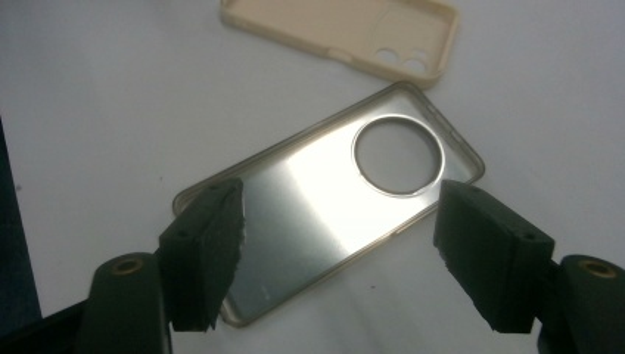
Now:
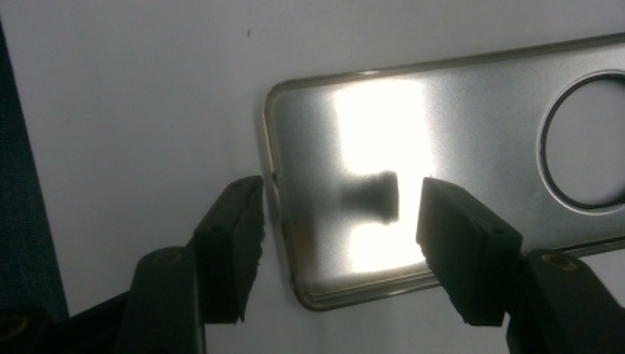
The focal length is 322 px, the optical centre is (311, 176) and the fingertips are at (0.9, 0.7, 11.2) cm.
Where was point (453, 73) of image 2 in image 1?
[283, 152]
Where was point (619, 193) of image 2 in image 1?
[430, 176]
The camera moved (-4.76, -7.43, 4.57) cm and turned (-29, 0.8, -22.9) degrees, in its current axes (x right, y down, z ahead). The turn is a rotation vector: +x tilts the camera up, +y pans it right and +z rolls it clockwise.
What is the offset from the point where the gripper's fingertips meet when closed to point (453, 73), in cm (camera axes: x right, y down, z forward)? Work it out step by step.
Same point in image 1: (283, 152)
Lens distortion: small
With the camera's turn undone = (283, 152) rotated by (29, -0.8, 22.9) degrees = (324, -43)
Disparity in x = 324 − 453 = -129 px
Pixels from centre = 324 − 311 = 13 px
Depth = (focal length × move right − pixels from centre × move ahead) / disparity = (322 × (-4.76) − 13 × 4.57) / (-129) = (-1532.72 − 59.41) / (-129) = -1592.13 / (-129) = 12.3 cm
Right of the camera = (x − centre x) × depth / focal length = (453 − 311) × 12.3 / 322 = 5.4 cm
Down from the camera = (y − centre y) × depth / focal length = (73 − 176) × 12.3 / 322 = -3.9 cm
From the fingertips = (right, down, depth) − fingertips = (5.4, -3.9, 12.3) − (0.9, 0.7, 11.2) = (4.5, -4.6, 1.1) cm
If I closed now, would that point be between the fingertips? no
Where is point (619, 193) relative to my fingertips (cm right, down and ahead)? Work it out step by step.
Same point in image 1: (430, 176)
Lens distortion: small
With the camera's turn undone = (430, 176) rotated by (29, -0.8, 22.9) degrees = (460, 57)
Disparity in x = 460 − 619 = -159 px
Pixels from centre = 460 − 311 = 149 px
Depth = (focal length × move right − pixels from centre × move ahead) / disparity = (322 × (-4.76) − 149 × 4.57) / (-159) = (-1532.72 − 680.93) / (-159) = -2213.65 / (-159) = 13.9 cm
Right of the camera = (x − centre x) × depth / focal length = (619 − 311) × 13.9 / 322 = 13.3 cm
Down from the camera = (y − centre y) × depth / focal length = (193 − 176) × 13.9 / 322 = 0.7 cm
From the fingertips = (right, down, depth) − fingertips = (13.3, 0.7, 13.9) − (0.9, 0.7, 11.2) = (12.4, 0.0, 2.7) cm
If I closed now, would that point be between the fingertips? no
